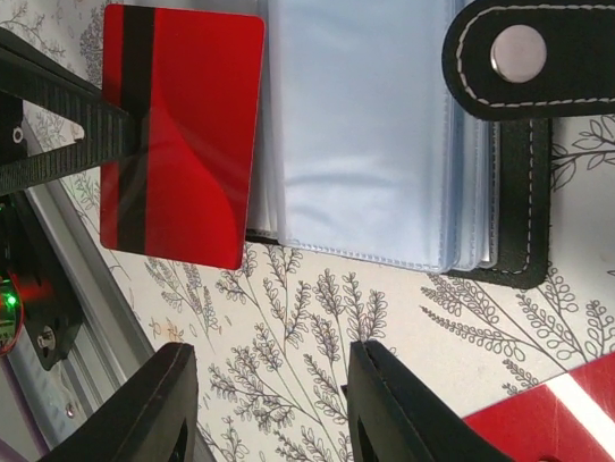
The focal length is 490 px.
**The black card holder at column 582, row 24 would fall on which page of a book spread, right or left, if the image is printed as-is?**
right

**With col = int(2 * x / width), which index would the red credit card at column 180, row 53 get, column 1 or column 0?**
column 0

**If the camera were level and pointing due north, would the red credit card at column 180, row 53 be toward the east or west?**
west

